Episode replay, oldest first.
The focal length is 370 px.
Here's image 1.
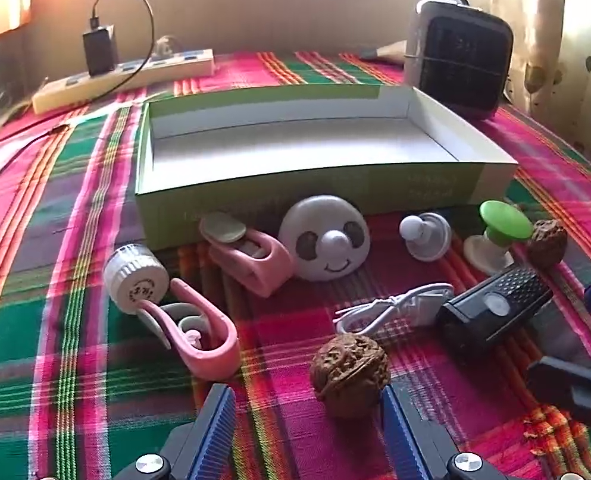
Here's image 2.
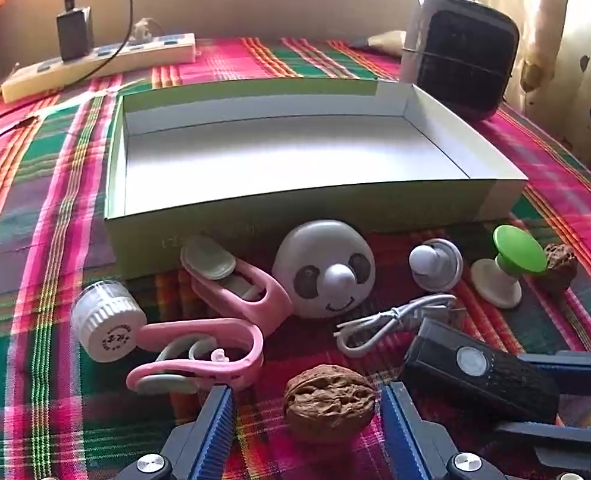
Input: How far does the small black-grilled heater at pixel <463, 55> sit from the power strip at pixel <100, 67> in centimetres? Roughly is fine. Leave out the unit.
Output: 39
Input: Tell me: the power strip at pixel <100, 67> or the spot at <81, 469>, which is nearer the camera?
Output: spot at <81, 469>
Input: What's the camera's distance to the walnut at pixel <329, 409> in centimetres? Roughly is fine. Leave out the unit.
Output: 10
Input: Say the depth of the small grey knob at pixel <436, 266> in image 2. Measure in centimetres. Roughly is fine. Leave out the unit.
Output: 16
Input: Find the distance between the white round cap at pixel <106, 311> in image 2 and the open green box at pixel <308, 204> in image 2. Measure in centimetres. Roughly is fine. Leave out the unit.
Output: 9
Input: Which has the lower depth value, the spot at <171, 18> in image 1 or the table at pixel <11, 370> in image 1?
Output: table at pixel <11, 370> in image 1
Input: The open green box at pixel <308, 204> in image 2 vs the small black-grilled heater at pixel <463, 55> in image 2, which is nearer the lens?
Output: open green box
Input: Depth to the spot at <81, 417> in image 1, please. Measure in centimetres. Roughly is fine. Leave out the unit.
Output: 11
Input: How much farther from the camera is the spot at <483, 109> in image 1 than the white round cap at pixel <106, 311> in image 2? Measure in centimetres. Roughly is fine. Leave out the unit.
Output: 23
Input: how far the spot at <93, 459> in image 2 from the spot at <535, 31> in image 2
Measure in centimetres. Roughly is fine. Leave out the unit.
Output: 67
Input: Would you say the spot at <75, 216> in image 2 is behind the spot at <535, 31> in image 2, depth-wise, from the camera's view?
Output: no
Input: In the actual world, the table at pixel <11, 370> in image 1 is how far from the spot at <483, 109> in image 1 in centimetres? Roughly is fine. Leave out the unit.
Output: 45
